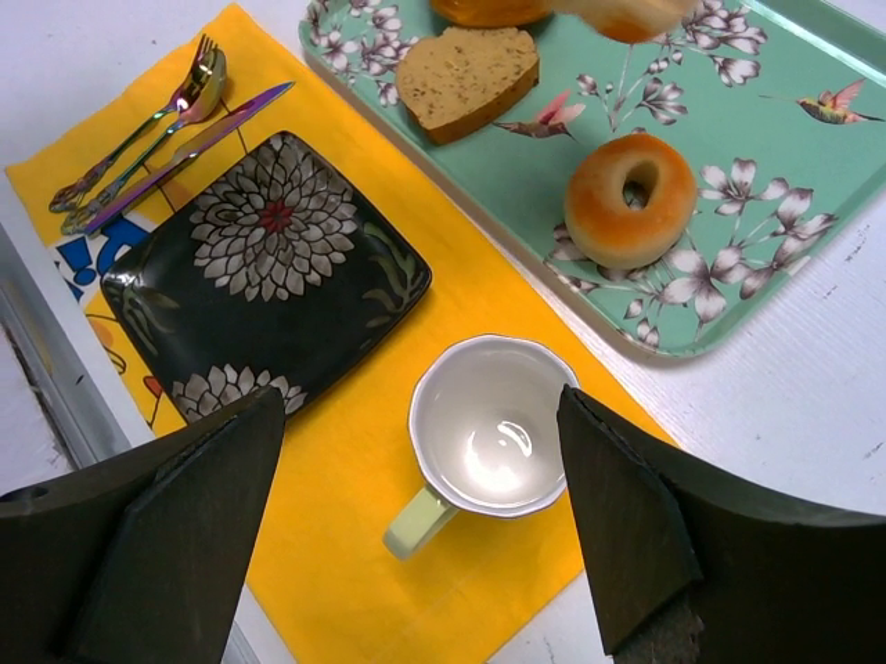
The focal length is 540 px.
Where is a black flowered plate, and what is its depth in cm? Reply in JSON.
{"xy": [265, 270], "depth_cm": 40.8}
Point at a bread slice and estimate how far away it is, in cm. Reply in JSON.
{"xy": [464, 78], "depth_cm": 42.0}
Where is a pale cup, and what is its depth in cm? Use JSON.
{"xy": [492, 430], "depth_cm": 34.4}
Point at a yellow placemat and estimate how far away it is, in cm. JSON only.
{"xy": [348, 458], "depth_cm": 36.0}
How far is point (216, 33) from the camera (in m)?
0.50
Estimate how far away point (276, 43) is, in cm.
48.7
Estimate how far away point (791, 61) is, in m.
0.41
